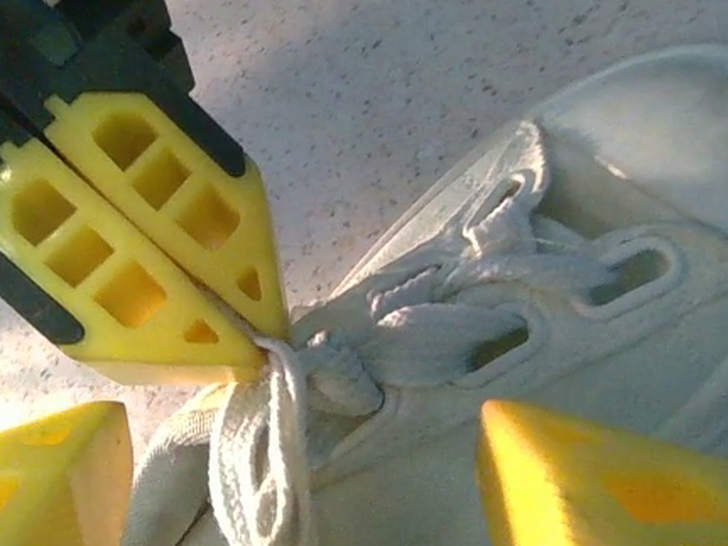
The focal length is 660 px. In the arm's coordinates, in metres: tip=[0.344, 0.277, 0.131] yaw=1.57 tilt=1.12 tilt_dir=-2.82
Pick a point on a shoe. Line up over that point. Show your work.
Shoe: at (619, 266)
Where the gripper would land: (442, 481)
Error right in the picture ≈ 0.040 m
Error up in the picture ≈ 0.040 m
Picture right, in the arm's axes = (cos(yaw), sin(yaw)) = (cos(1.57), sin(1.57)) = (0.001, 1.000)
Picture up, in the arm's axes = (-sin(yaw), cos(yaw)) = (-1.000, 0.001)
Move = error right × picture right + error up × picture up = 0.040 × (0.001, 1.000) + 0.040 × (-1.000, 0.001) = (-0.040, 0.040) m
Target = tip + move = (0.344, 0.277) + (-0.040, 0.040) = (0.304, 0.317) m
Length of the move = √((-0.040)² + 0.040²) = 0.057 m
Lined up to begin with (within 0.02 m)? 0.057 ≥ 0.02, so no
